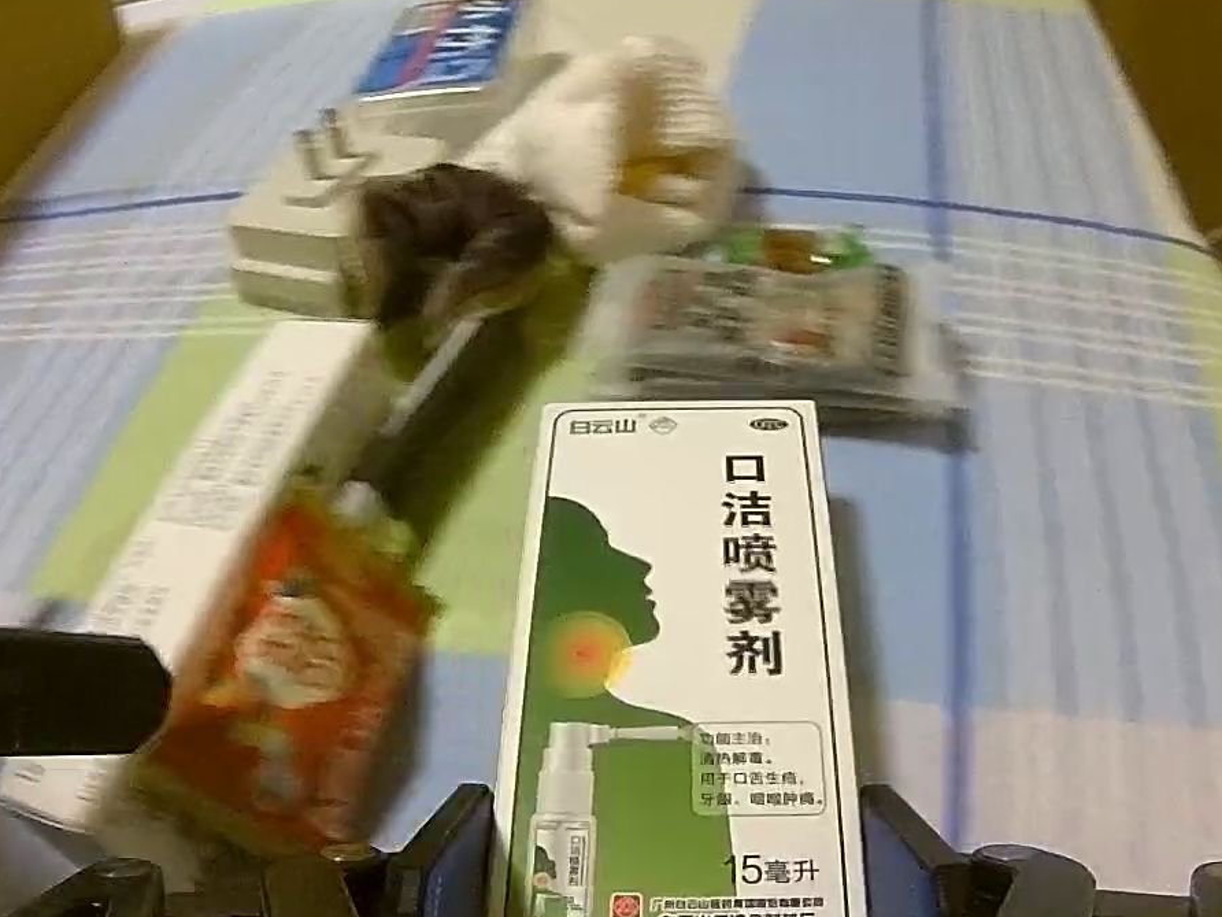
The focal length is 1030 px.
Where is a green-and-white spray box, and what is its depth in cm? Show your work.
Location: (680, 791)
Endpoints: (506, 706), (848, 706)
Size in pixels = 848 - 506 = 342 px
True size ~ 4.9 cm
Distance = focal length * true size / size in pixels = 1030 * 4.9 / 342 = 14.8 cm
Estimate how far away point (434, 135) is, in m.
0.310
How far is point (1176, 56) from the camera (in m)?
0.642
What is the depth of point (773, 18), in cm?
38.2
